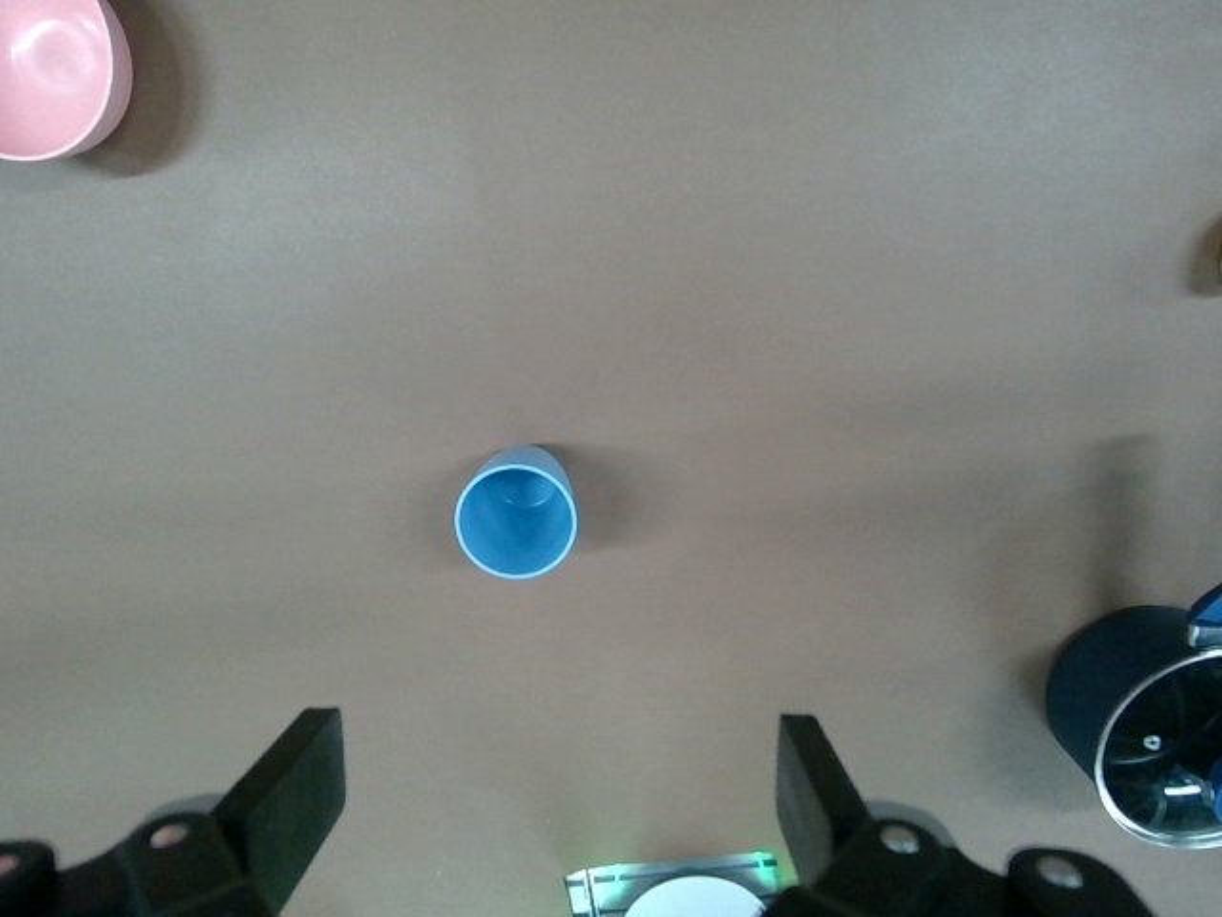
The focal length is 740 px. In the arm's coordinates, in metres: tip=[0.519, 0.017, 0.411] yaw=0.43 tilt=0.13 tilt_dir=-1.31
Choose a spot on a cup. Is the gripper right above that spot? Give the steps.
Cup: at (516, 514)
Where the gripper would land: (607, 409)
Error right in the picture ~ -0.070 m
Error up in the picture ~ -0.078 m
Picture right, in the arm's axes = (cos(yaw), sin(yaw)) = (cos(0.43), sin(0.43)) = (0.909, 0.417)
Picture up, in the arm's axes = (-sin(yaw), cos(yaw)) = (-0.417, 0.909)
Move = error right * picture right + error up * picture up = -0.070 * (0.909, 0.417) + (-0.078) * (-0.417, 0.909) = (-0.031, -0.100) m
Target = tip + move = (0.519, 0.017) + (-0.031, -0.100) = (0.488, -0.083) m
Length of the move = sqrt((-0.031)**2 + (-0.100)**2) = 0.105 m
Lined up (within 0.02 m)? 0.105 >= 0.02, so no
